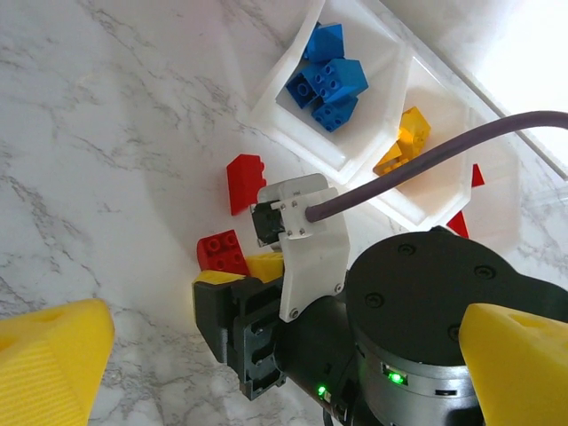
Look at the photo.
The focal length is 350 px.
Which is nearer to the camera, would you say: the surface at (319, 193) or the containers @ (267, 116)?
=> The surface at (319, 193) is nearer.
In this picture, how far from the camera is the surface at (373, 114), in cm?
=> 36.2 centimetres or so.
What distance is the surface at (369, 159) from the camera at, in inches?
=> Roughly 13.7 inches.
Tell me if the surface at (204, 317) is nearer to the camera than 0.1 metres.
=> Nope
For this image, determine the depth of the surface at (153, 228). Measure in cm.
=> 27.6 centimetres, roughly.
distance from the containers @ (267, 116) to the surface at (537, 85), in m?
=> Roughly 0.585 metres.
